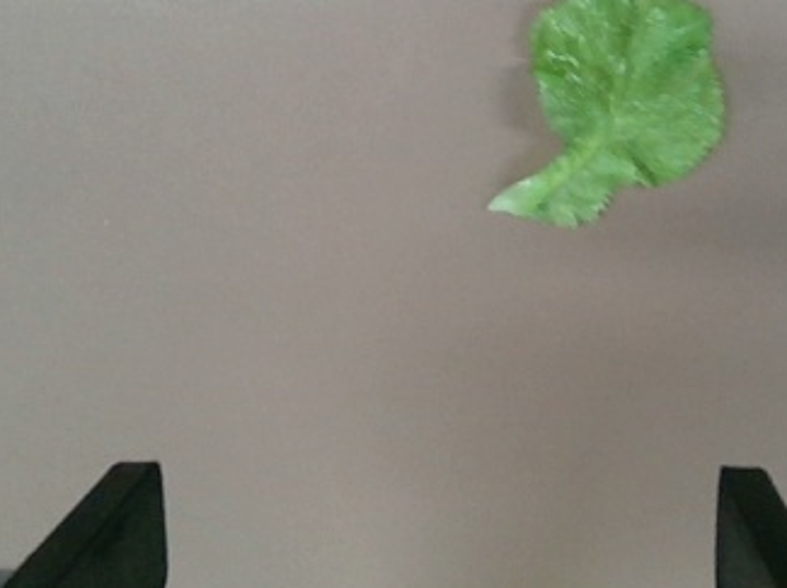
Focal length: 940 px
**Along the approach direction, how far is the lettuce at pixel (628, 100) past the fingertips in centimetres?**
40.7 centimeters

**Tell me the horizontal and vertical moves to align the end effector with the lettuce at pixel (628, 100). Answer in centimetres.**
right: 8.7 centimeters, up: 6.6 centimeters

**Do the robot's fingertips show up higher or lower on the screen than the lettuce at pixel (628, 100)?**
lower

